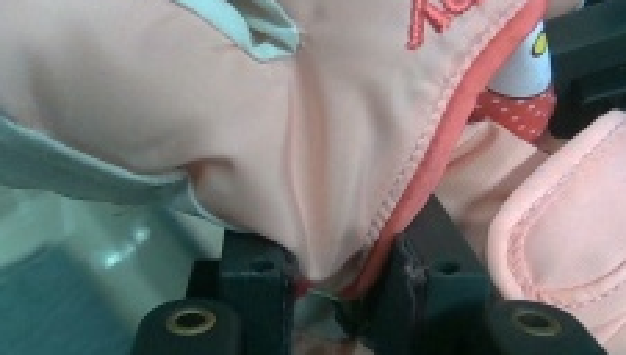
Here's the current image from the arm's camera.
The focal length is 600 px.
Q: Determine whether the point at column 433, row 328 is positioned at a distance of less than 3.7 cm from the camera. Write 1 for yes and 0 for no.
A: 0
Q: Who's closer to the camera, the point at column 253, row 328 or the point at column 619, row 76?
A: point at column 253, row 328
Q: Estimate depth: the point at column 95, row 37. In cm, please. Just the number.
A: 7.2
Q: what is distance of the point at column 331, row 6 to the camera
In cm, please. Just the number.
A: 7.9
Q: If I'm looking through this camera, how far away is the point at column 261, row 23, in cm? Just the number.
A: 7.9
